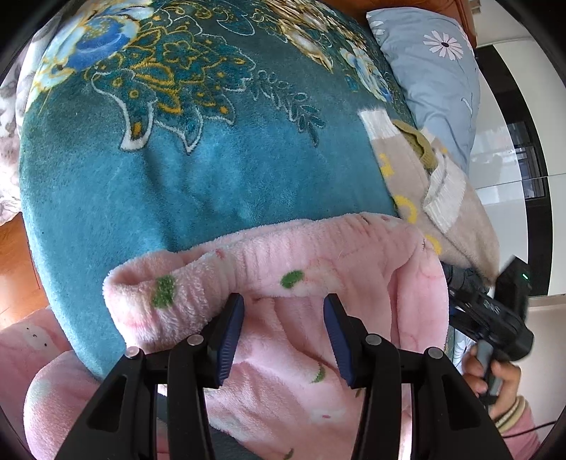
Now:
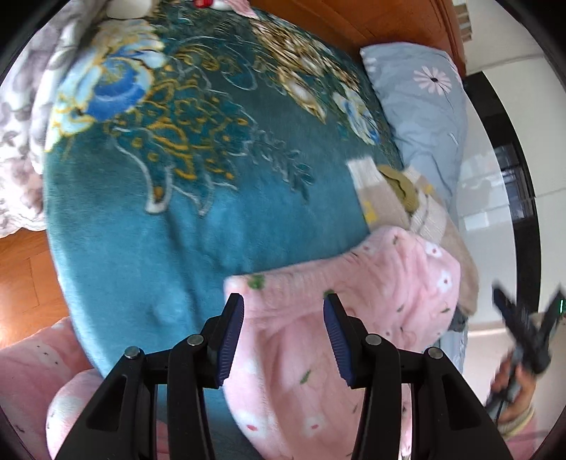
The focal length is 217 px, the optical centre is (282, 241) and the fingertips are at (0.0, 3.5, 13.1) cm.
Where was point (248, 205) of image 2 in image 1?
[246, 140]
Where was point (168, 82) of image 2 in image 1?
[156, 29]
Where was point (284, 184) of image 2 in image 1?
[290, 123]
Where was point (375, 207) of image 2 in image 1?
[392, 161]
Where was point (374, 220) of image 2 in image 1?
[391, 174]
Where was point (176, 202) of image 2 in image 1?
[158, 138]
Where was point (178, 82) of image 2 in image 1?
[167, 28]
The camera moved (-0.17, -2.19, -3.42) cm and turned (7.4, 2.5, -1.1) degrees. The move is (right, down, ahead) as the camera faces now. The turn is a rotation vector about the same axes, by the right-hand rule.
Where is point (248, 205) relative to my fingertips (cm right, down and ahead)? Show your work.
In image 1: (246, 140)
Lens distortion: too large to triangulate
Depth by eye: about 18.1 cm
Right of the camera = (x - centre x) * depth / focal length = (248 - 282) * 18.1 / 217 = -2.8 cm
Down from the camera = (y - centre y) * depth / focal length = (205 - 241) * 18.1 / 217 = -3.0 cm
From the fingertips = (right, down, depth) - fingertips = (-2.8, -3.0, 18.1) - (0.0, 3.5, 13.1) = (-2.8, -6.5, 5.0) cm
Would closing now pinch that exact spot? no
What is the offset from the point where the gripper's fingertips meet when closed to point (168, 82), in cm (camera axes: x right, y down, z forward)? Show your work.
In image 1: (156, 29)
Lens distortion: too large to triangulate
Depth by eye: about 14.4 cm
Right of the camera: about -10.8 cm
Down from the camera: about -15.1 cm
From the fingertips = (right, down, depth) - fingertips = (-10.8, -15.1, 14.4) - (0.0, 3.5, 13.1) = (-10.8, -18.6, 1.3) cm
Would closing now pinch that exact spot? no
